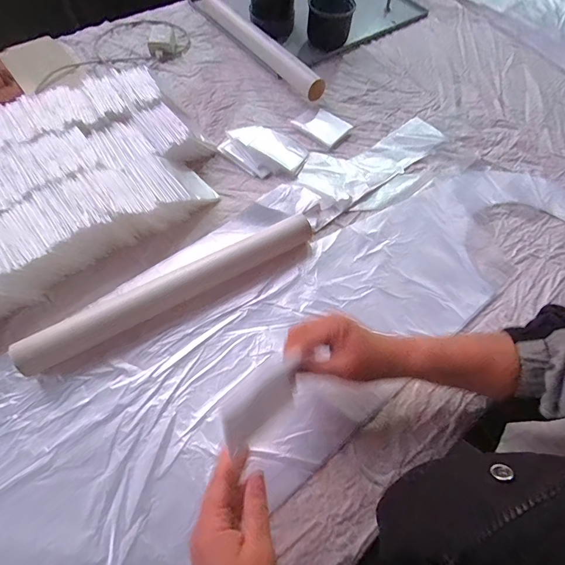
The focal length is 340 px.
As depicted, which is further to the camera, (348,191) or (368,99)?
(368,99)

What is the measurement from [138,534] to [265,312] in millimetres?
250

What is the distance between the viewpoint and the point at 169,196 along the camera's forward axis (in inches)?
17.61

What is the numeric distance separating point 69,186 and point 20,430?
0.917ft

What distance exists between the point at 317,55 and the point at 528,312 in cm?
60.4

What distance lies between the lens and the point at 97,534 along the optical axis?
1.020 feet

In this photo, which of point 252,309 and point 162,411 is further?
point 252,309

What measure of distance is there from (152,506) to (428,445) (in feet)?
0.933

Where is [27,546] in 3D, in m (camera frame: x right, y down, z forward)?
(-0.226, 0.234, 0.303)

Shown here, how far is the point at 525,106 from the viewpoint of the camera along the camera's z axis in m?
0.629

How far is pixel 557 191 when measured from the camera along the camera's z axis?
0.535 m

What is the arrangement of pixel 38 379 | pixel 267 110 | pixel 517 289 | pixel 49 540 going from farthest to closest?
pixel 267 110, pixel 517 289, pixel 38 379, pixel 49 540

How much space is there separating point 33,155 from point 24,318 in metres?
0.213

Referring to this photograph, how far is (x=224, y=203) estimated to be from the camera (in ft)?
1.647

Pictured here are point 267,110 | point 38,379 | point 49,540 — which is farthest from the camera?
point 267,110

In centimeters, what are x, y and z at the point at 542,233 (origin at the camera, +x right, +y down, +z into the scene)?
(38.1, -7.2, 50.1)

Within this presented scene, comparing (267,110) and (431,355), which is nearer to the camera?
(431,355)

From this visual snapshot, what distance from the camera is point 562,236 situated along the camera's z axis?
0.500 m

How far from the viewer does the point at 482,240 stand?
491 millimetres

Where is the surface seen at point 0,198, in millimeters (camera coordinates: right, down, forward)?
(-340, -101, 413)

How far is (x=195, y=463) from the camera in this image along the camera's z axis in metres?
0.342

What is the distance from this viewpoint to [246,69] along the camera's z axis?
0.649m

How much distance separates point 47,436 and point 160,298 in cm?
17.7
